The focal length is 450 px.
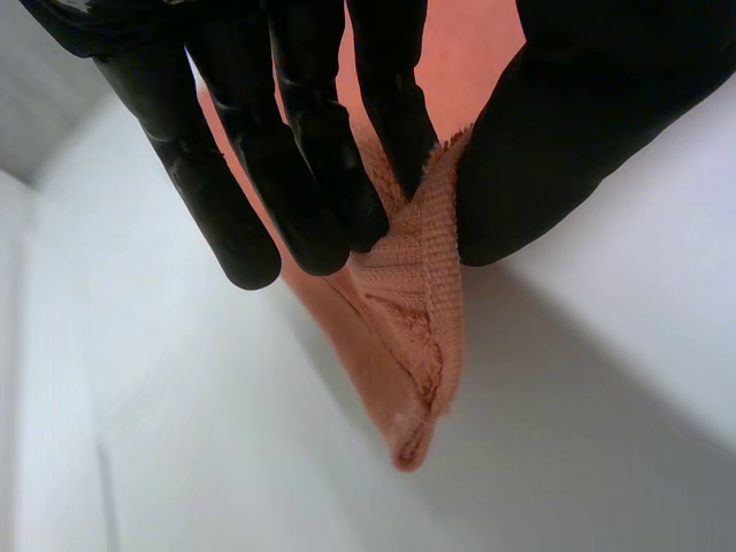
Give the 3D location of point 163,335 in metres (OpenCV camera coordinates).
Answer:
(-0.130, 0.035, 0.284)

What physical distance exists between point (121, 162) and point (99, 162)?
0.07 m

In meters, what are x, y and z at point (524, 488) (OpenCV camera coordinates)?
(0.052, 0.069, 0.149)

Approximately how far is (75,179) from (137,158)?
0.15 m

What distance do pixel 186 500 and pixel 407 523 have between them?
0.12 meters

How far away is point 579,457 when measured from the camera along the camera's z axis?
146mm

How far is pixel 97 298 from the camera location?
1.165ft

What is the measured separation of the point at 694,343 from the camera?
0.476 feet

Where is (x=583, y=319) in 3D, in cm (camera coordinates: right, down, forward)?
(7.7, 1.4, 16.2)

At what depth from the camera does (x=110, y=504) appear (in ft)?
0.79

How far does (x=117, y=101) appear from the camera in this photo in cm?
63.2

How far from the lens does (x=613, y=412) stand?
0.15 m

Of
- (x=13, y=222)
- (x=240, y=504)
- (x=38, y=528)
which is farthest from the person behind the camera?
(x=13, y=222)

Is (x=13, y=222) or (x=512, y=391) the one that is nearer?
(x=512, y=391)

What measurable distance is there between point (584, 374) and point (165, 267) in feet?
0.92

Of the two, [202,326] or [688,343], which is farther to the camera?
[202,326]

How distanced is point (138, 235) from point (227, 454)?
232mm

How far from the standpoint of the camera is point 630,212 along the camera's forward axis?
0.556 feet

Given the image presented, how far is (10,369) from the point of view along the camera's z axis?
367 millimetres

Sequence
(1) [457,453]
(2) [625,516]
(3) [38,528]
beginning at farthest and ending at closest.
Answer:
(3) [38,528] → (1) [457,453] → (2) [625,516]

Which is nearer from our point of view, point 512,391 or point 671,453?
point 671,453

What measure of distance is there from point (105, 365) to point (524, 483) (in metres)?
0.28

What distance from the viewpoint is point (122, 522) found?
9.05 inches
